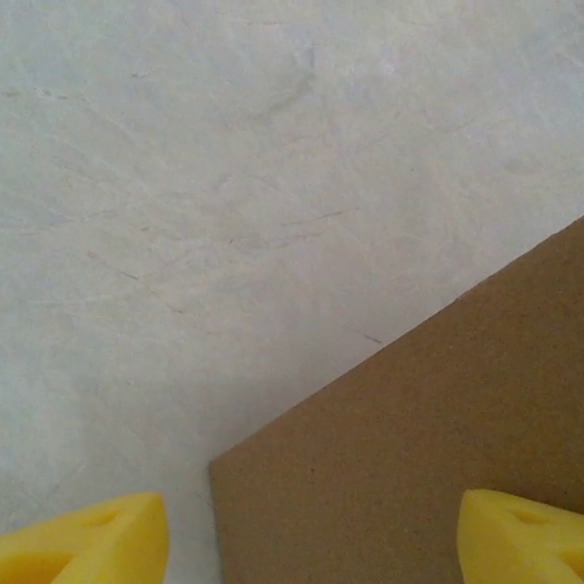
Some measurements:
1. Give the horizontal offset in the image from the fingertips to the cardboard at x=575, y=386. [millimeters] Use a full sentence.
The lateral offset of the cardboard at x=575, y=386 from the gripper fingertips is 41 mm to the right.
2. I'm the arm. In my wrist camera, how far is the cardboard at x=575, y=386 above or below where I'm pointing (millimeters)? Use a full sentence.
The tool-frame vertical offset from the gripper line to the cardboard at x=575, y=386 comes out to 27 mm up.
